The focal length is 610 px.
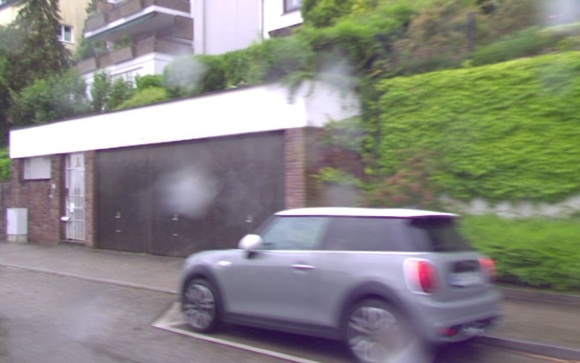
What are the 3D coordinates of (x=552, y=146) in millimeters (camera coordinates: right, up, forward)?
(4406, 570, 9845)

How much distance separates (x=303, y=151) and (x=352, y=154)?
4.49 ft

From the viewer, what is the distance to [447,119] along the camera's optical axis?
1130cm

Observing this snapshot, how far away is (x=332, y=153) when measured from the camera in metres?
12.2

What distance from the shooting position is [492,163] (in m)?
10.6

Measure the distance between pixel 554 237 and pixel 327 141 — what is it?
4.95 m

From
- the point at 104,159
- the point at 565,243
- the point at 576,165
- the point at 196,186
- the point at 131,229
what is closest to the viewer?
the point at 565,243

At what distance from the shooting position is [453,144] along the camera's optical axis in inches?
441

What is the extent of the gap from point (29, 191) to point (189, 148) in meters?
8.59

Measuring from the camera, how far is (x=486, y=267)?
579cm

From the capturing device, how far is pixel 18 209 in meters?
21.2

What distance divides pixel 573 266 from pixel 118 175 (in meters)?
12.4

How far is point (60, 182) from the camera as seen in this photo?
62.7ft

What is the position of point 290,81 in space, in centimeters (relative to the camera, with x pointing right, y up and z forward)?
(4, 188, 1180)

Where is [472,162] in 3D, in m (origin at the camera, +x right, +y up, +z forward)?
(3.36, 0.35, 10.95)

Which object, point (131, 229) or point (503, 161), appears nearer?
point (503, 161)

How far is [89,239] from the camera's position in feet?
57.8

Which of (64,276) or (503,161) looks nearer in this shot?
(503,161)

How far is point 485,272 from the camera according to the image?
5739mm

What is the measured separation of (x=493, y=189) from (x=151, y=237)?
873 cm

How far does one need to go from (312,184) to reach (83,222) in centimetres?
930

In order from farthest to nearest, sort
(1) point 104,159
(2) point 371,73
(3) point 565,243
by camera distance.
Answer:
(1) point 104,159 > (2) point 371,73 > (3) point 565,243

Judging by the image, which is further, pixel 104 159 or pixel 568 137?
pixel 104 159
